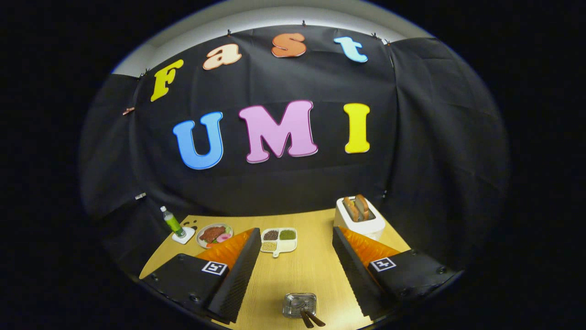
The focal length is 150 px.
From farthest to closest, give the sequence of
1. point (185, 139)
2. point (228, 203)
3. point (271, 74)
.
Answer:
point (228, 203)
point (185, 139)
point (271, 74)

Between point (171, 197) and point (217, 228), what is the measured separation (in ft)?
1.810

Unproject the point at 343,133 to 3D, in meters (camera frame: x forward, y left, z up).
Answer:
(0.671, -0.224, 0.205)

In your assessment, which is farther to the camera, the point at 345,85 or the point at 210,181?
the point at 210,181

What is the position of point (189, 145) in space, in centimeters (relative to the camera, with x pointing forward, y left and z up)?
(66.0, 58.2, 15.7)

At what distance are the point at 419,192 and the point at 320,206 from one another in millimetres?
572

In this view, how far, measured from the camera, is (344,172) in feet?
2.457

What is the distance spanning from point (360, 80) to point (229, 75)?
0.639 meters

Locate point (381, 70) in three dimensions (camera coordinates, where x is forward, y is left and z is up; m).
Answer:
(0.533, -0.463, 0.625)

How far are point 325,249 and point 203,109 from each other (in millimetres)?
904

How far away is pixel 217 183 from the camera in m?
0.752

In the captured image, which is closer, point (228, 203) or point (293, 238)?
point (293, 238)

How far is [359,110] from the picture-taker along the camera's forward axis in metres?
0.623

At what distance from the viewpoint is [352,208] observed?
45.6 cm

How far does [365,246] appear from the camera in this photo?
98 millimetres

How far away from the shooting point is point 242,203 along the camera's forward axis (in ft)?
2.651

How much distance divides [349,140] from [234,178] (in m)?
0.626

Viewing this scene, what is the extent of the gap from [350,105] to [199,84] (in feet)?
2.565

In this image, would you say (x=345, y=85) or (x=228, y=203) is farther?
(x=228, y=203)

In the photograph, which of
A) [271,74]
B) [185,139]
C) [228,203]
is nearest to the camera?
[271,74]

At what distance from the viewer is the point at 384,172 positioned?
2.514 feet

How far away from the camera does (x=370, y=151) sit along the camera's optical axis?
2.339 ft

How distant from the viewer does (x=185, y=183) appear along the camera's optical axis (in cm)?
75.1
